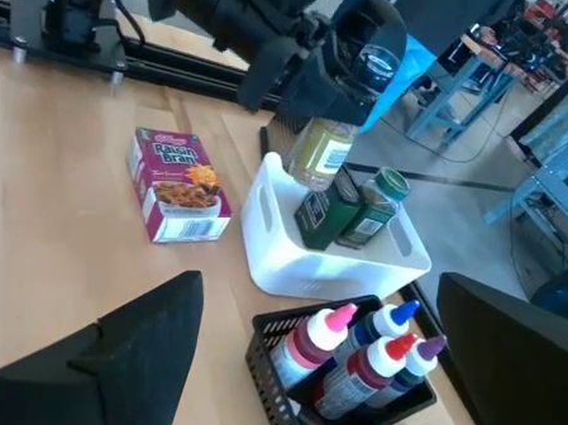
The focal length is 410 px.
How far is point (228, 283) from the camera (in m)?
0.406
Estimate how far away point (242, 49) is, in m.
0.358
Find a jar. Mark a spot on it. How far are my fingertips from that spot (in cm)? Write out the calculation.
Where the fingertips would meet: at (326, 290), depth ≈ 10.9 cm
Jar: at (319, 154), depth ≈ 38.7 cm
Forward = object depth − fingertip depth = 38.7 − 10.9 = 27.8 cm
Right of the fingertips ≈ 2.0 cm
Down from the fingertips ≈ -8.0 cm
Distance = √(forward² + right² + down²) = √(27.8² + 2.0² + (-8.0)²) = 29.0 cm
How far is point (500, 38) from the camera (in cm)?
320.4
